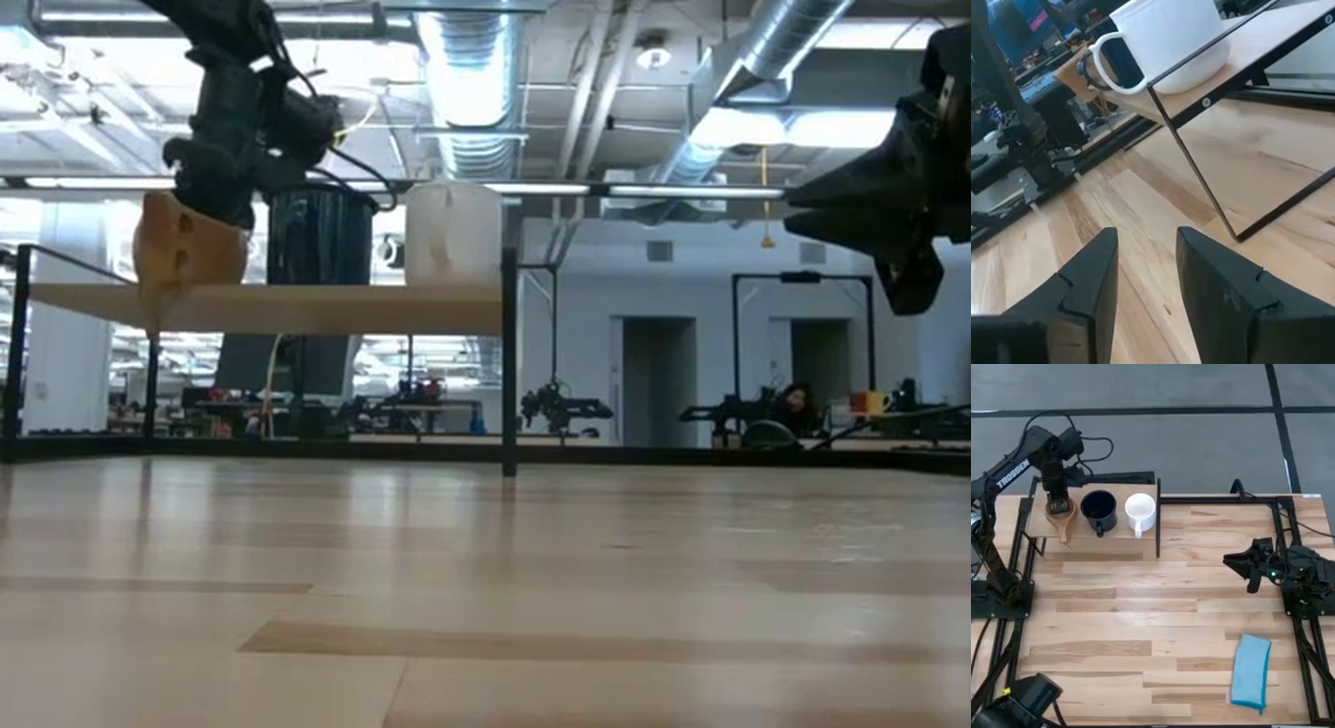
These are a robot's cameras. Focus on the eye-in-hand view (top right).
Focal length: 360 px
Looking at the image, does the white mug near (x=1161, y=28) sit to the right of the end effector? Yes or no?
yes
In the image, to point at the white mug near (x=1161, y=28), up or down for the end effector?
up
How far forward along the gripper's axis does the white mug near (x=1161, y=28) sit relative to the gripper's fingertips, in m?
0.225
